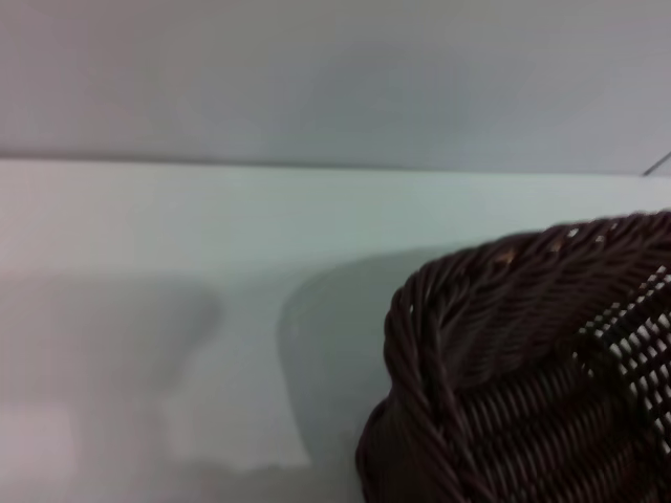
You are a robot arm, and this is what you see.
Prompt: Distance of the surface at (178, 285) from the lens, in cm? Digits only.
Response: 40.2

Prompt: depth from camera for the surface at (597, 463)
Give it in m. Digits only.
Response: 0.417

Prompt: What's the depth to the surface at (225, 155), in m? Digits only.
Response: 0.461

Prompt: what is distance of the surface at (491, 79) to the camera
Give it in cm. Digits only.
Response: 42.4

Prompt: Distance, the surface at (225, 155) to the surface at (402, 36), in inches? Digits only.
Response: 6.1

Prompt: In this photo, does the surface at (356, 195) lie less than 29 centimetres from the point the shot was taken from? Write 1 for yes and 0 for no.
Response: 0

